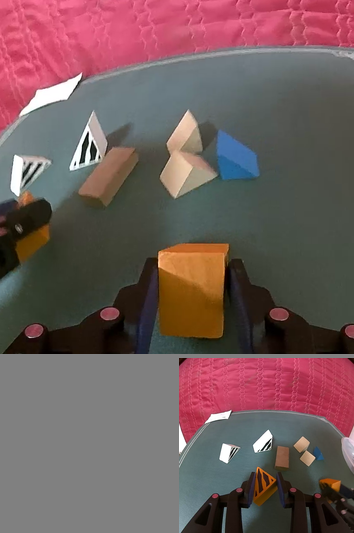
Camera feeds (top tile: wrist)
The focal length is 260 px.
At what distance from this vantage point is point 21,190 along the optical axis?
252 millimetres

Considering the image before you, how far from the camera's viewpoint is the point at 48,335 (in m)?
0.06

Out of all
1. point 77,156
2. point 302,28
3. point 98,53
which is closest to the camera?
point 77,156

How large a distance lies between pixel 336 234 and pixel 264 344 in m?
0.10

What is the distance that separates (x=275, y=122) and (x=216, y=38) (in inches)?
12.33

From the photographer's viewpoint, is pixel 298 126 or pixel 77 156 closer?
pixel 298 126

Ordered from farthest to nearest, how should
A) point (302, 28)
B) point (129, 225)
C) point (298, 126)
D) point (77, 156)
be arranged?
point (302, 28), point (77, 156), point (298, 126), point (129, 225)

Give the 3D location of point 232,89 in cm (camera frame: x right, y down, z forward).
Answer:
(6.9, -11.2, 30.7)

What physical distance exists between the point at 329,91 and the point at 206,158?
0.19m

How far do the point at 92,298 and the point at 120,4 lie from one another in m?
0.53

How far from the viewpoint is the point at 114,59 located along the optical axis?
0.51 metres

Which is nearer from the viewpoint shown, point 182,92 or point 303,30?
point 182,92

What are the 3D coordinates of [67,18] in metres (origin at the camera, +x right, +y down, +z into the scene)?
(-0.249, -0.360, 0.456)

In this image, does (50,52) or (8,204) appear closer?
(8,204)

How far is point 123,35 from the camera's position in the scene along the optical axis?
474mm

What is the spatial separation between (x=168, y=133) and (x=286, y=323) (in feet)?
0.71

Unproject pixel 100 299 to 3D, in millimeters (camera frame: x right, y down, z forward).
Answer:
(-48, 74, 139)

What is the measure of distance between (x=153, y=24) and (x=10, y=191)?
0.41 metres

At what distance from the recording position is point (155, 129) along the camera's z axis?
271 millimetres

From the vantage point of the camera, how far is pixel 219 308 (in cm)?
10.0

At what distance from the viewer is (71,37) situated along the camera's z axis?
486 mm

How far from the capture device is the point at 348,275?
0.11 metres

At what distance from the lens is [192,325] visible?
0.10 m
